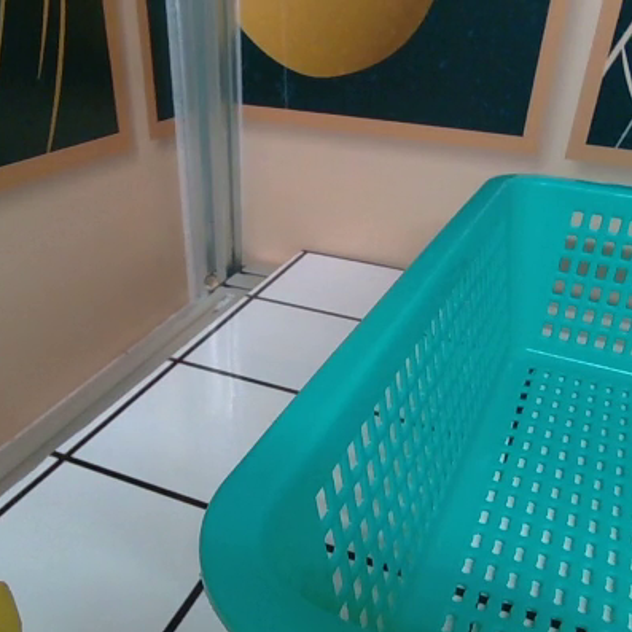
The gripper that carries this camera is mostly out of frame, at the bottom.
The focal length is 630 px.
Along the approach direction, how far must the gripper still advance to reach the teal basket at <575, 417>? 229 millimeters from the fingertips.
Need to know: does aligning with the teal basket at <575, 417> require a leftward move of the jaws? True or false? False.
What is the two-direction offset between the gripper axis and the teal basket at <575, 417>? You'd move 136 millimeters right and 95 millimeters down.
